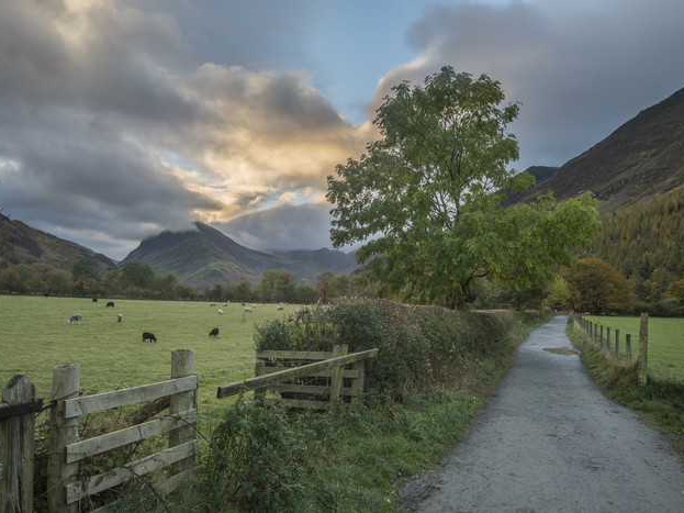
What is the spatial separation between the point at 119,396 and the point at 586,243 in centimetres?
1888

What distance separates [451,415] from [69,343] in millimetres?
28337

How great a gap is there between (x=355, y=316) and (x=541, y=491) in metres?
4.46

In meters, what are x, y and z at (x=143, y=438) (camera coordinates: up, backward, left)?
(-1.67, -3.54, 1.83)

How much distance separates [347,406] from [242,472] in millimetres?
3682

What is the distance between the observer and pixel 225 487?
4.21 meters

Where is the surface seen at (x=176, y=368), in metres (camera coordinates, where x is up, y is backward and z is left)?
(-1.20, -4.14, 1.78)

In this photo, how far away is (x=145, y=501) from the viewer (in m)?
3.51

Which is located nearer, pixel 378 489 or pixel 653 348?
pixel 378 489

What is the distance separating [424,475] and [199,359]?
18728 mm

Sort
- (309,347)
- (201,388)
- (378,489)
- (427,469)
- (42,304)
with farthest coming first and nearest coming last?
(42,304), (201,388), (309,347), (427,469), (378,489)

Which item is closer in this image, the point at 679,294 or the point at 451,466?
the point at 451,466

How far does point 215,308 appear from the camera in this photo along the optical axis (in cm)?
7637

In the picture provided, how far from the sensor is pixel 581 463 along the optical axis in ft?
22.7

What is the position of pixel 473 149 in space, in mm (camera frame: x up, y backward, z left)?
(5283, -19388, -6524)

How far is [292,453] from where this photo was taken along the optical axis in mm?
4775

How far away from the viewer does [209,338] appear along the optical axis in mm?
33575

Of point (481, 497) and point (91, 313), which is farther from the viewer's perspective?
point (91, 313)

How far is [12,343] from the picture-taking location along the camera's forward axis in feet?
83.3

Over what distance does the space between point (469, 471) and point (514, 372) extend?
11470mm

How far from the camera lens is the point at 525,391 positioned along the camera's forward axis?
1295cm

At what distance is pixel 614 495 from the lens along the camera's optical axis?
18.4 ft

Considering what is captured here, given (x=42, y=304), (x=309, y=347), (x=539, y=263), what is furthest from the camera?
(x=42, y=304)
